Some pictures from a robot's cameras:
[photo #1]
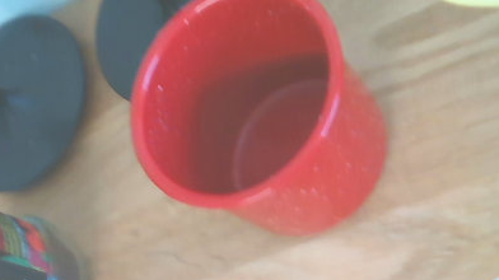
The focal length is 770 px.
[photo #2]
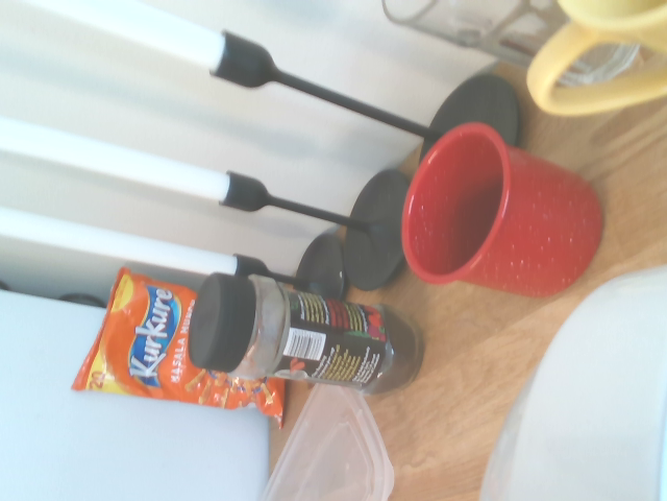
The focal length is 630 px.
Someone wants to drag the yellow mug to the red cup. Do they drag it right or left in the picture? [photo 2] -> Left
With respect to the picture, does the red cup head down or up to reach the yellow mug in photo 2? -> Up
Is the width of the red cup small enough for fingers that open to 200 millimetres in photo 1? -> Yep
